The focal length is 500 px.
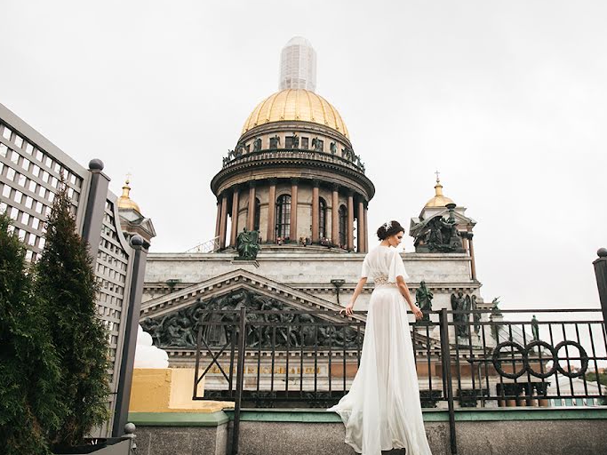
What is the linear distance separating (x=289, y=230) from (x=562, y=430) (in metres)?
36.5

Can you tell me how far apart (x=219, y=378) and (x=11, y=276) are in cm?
1735

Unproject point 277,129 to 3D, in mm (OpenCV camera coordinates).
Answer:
(-2304, -8951, 45167)

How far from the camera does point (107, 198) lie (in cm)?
438

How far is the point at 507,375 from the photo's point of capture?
5958 mm

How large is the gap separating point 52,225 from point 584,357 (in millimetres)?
5744

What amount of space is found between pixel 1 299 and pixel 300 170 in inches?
1568

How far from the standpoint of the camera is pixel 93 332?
3.30 meters

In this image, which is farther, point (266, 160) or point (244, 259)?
point (266, 160)

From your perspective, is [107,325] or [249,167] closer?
[107,325]

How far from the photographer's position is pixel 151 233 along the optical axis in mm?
40317

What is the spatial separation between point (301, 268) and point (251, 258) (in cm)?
324

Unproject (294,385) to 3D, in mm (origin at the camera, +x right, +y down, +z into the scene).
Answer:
(-294, 5609, 17917)

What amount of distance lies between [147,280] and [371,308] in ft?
91.2

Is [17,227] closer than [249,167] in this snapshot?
Yes

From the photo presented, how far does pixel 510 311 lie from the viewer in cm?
614

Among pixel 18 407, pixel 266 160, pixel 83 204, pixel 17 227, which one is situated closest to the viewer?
pixel 18 407

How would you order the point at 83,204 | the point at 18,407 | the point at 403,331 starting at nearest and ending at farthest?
the point at 18,407
the point at 83,204
the point at 403,331

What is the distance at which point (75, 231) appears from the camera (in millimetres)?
3449

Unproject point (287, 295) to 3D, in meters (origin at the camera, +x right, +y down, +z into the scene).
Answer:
(-0.72, 3.15, 23.29)

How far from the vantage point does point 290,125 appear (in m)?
45.1

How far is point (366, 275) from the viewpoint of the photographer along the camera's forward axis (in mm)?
5596

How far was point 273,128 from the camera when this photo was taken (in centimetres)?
4532
